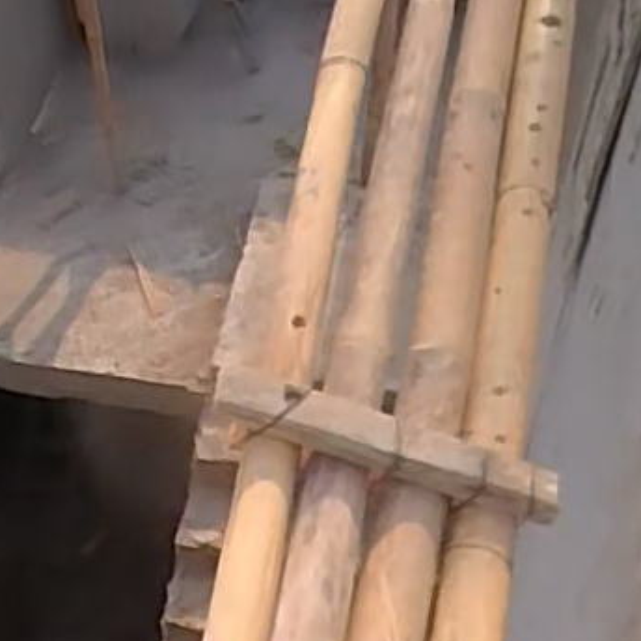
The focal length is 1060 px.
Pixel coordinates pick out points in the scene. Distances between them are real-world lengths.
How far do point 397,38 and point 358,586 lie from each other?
854mm

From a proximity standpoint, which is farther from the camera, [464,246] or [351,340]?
[464,246]

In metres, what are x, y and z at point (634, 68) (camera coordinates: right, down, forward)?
(0.582, -0.470, 2.068)

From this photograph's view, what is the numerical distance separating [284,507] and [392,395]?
203 mm

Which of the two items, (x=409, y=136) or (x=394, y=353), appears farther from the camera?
(x=409, y=136)

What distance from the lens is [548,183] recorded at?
149.8 cm

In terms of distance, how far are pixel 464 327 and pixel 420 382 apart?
10.7 centimetres

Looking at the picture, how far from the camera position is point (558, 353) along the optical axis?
7.302 feet

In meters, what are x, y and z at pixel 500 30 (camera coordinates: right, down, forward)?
(0.272, -0.442, 1.674)

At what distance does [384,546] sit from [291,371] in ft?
0.724

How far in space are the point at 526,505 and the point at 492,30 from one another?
81.2 cm

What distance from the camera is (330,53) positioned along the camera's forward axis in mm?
1566

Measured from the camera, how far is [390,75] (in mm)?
1560

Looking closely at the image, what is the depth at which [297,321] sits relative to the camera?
1.276m

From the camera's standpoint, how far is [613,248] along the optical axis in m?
2.160

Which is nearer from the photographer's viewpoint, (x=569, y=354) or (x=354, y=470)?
(x=354, y=470)

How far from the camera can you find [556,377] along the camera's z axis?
2.182 m

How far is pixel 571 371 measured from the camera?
214.3cm

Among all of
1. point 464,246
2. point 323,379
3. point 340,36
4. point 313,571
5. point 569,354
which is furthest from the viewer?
point 569,354

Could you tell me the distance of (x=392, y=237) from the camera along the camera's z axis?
4.667 ft

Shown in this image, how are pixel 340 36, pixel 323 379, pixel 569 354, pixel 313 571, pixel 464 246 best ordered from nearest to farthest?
pixel 313 571 < pixel 323 379 < pixel 464 246 < pixel 340 36 < pixel 569 354

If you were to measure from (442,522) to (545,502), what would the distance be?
113 millimetres

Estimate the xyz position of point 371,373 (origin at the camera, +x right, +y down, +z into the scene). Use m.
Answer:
(0.060, 0.064, 1.279)
